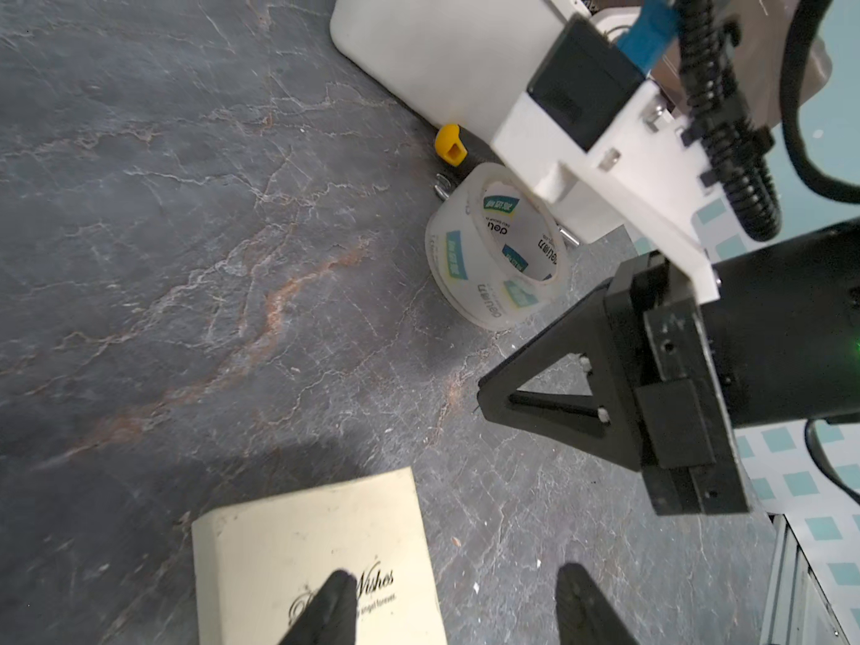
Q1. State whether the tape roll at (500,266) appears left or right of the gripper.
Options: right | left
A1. right

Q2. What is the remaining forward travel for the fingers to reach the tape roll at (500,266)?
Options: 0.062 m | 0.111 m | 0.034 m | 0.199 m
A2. 0.199 m

